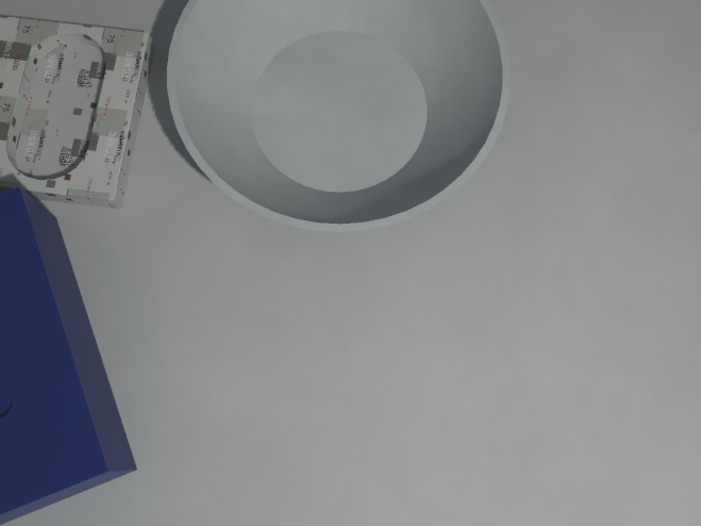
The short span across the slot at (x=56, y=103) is 53 millimetres.
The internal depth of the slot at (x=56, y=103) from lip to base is 14 millimetres.
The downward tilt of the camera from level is 75 deg.
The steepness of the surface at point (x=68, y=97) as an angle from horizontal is 0 deg.
